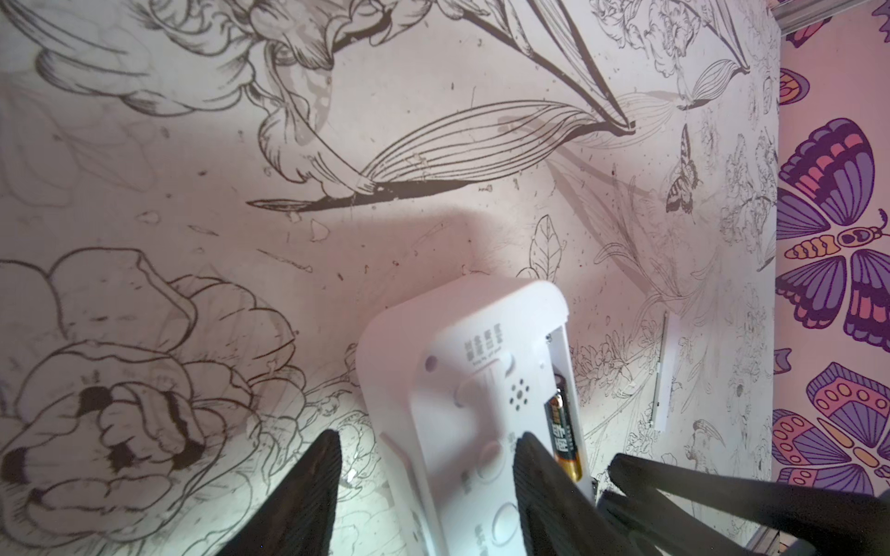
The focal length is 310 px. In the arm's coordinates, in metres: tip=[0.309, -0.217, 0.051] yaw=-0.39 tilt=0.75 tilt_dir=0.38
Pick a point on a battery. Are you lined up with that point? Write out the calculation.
Battery: at (557, 400)
Where the gripper would land if lowered vertically: (430, 449)
Gap right in the image ≈ 0.059 m
Gap up in the image ≈ 0.004 m
Image right, in the arm's axes = (cos(yaw), sin(yaw)) = (cos(-0.39), sin(-0.39)) = (0.925, -0.380)
Image up, in the arm's axes = (-sin(yaw), cos(yaw)) = (0.380, 0.925)
Move = gap right * image right + gap up * image up = 0.059 * (0.925, -0.380) + 0.004 * (0.380, 0.925) = (0.056, -0.019) m
New position = tip + move = (0.309, -0.217) + (0.056, -0.019) = (0.365, -0.236) m
Length of the move = sqrt(0.056^2 + (-0.019)^2) = 0.059 m
Lined up (within 0.02 m)? 0.059 >= 0.02, so no
